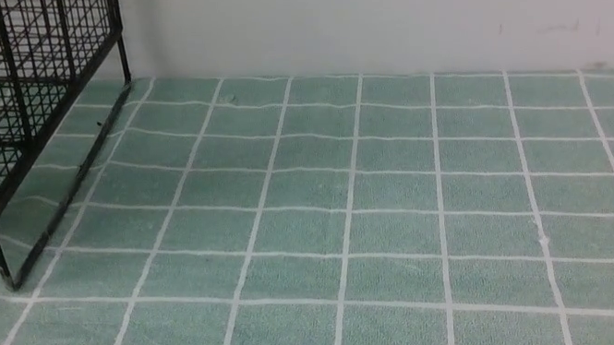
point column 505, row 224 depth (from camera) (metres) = 0.430
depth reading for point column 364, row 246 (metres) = 0.420
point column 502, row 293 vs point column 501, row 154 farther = point column 501, row 154
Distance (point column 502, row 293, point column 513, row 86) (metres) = 0.224
